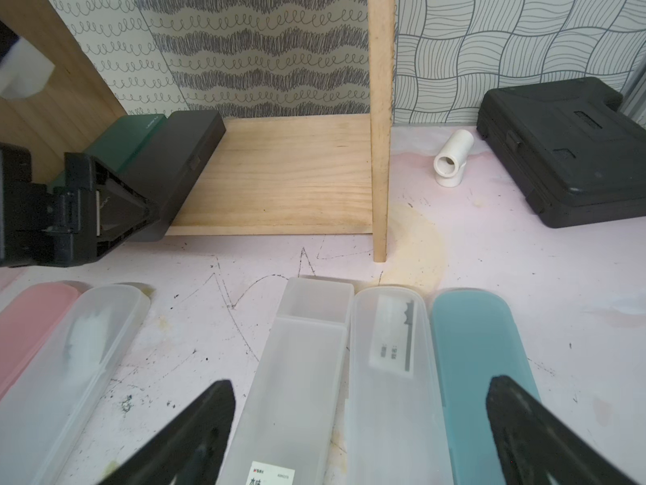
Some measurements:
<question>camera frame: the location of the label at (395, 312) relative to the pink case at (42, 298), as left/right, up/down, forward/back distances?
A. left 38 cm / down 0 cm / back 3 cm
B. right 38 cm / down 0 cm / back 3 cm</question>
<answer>B</answer>
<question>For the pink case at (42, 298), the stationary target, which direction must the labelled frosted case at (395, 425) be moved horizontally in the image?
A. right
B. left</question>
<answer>B</answer>
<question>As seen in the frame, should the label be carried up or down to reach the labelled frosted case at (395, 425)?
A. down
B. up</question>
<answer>A</answer>
